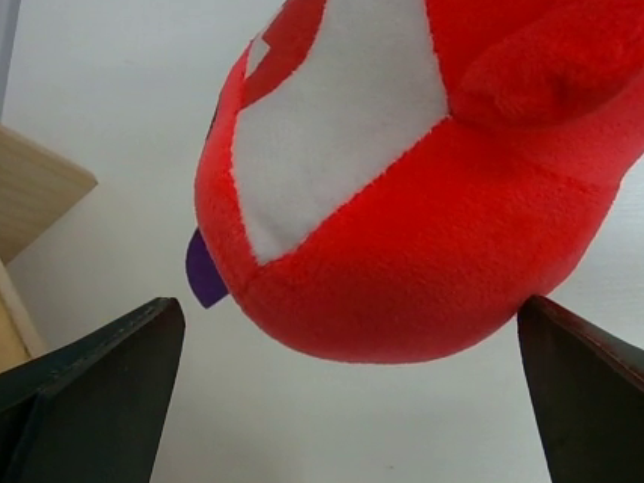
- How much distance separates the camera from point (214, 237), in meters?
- Approximately 0.134 meters.
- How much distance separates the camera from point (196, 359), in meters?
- Approximately 0.516 meters.
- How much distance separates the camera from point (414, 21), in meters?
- Approximately 0.114 meters.
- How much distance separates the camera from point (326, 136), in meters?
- Approximately 0.122 meters.
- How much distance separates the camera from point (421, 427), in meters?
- Approximately 0.446 meters.
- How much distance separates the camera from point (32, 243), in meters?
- Approximately 0.603 meters.
